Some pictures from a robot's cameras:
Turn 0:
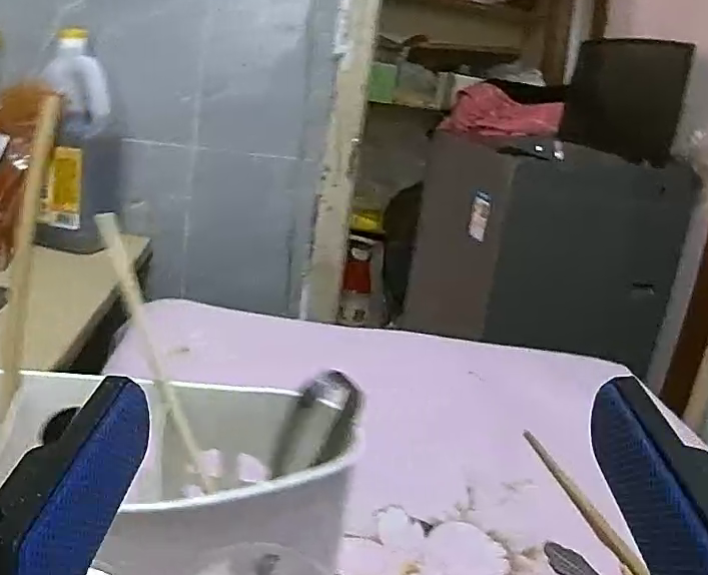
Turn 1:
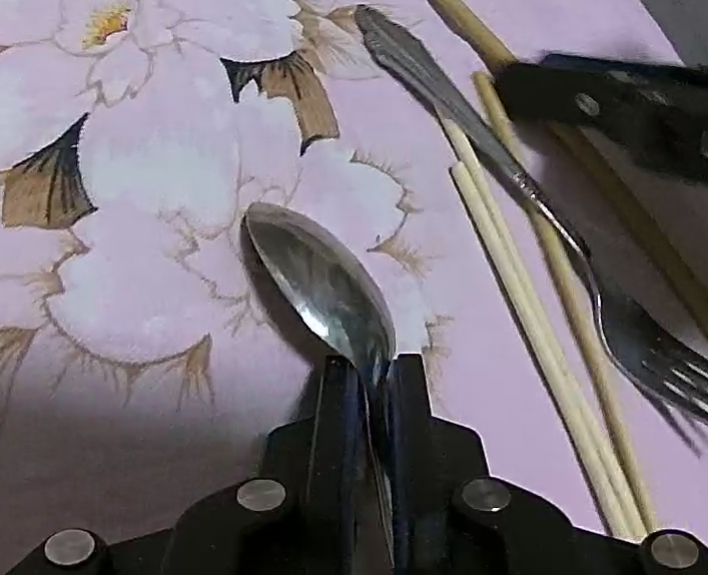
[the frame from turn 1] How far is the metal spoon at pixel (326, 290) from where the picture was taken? 13.1 centimetres
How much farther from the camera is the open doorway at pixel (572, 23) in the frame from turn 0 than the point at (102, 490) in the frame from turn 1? 172.5 centimetres
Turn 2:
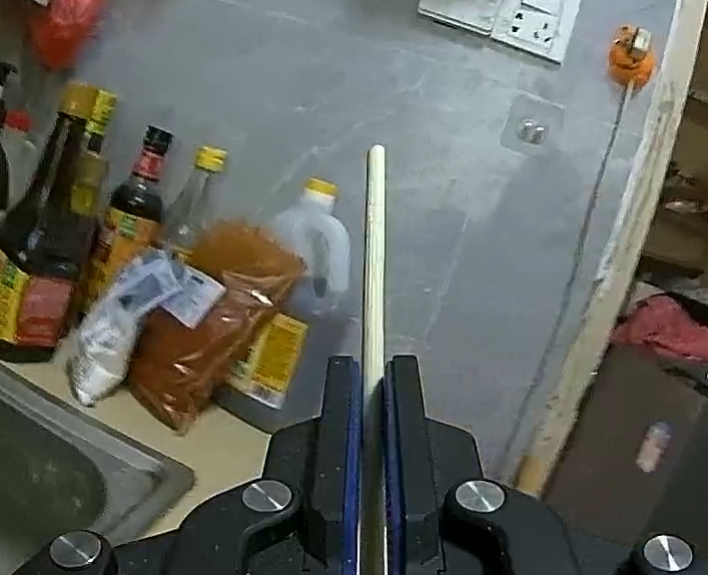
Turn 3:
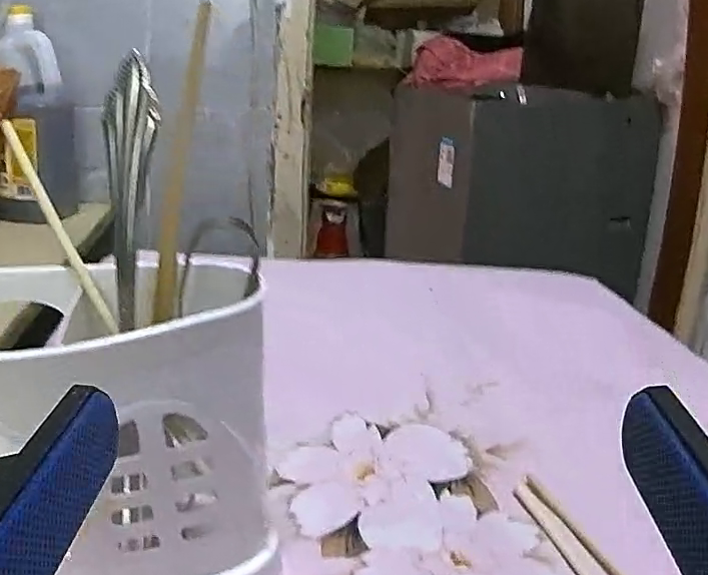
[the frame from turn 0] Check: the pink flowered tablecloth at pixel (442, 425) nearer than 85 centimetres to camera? yep
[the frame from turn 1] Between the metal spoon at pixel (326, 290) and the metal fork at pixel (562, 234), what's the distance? 8.7 centimetres
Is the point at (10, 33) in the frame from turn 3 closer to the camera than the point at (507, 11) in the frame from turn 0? yep
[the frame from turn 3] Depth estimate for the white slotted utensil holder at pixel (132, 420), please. 17.2 centimetres
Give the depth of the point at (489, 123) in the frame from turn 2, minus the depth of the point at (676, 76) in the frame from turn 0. -53.6 centimetres
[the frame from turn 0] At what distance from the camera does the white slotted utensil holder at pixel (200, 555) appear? 17.0 centimetres
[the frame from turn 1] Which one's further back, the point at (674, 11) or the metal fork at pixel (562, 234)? the point at (674, 11)
